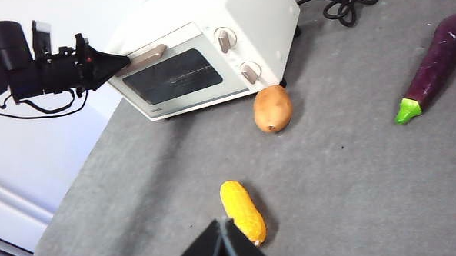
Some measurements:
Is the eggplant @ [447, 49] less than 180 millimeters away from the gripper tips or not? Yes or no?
no

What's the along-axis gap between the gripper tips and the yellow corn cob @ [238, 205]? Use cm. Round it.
33 centimeters

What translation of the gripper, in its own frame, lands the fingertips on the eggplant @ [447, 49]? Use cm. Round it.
28 centimeters right, then 4 centimeters up, then 34 centimeters forward

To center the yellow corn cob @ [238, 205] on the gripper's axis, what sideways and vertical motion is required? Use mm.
20 millimeters right, then 170 millimeters down

